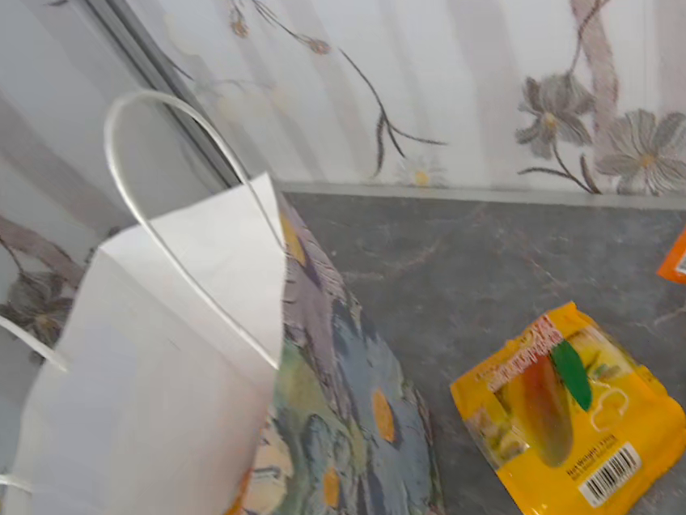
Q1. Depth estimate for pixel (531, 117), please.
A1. ~58.4 cm.

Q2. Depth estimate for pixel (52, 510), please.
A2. ~29.5 cm.

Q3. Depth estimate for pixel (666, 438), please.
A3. ~34.1 cm.

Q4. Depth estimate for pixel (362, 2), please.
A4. ~59.5 cm.

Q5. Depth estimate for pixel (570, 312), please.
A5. ~42.2 cm.

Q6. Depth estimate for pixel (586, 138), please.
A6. ~56.6 cm.

